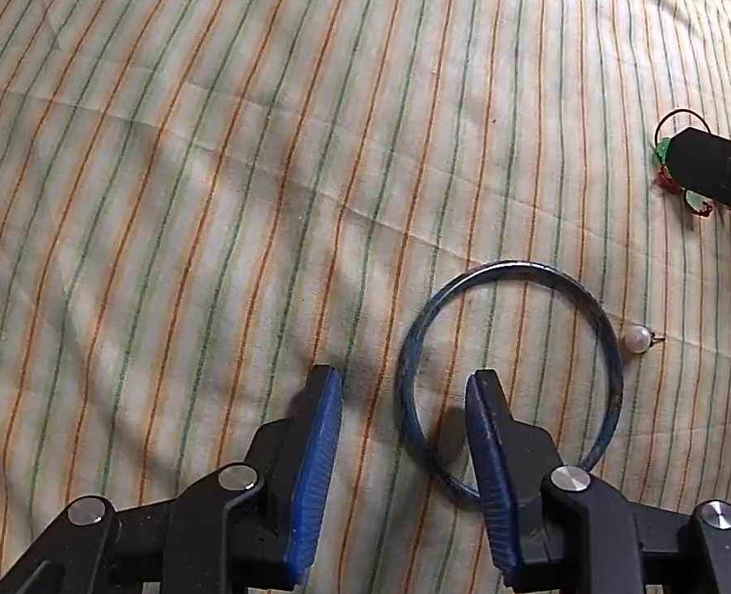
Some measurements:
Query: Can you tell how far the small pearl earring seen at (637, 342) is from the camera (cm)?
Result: 14.1 cm.
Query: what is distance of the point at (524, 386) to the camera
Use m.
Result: 0.135 m.
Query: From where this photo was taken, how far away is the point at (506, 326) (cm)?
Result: 13.7 cm.
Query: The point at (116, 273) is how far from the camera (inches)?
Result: 4.5 in.
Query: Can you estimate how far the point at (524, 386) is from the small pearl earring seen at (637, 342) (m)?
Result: 0.042 m.
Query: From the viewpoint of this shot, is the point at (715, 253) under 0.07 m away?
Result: No.
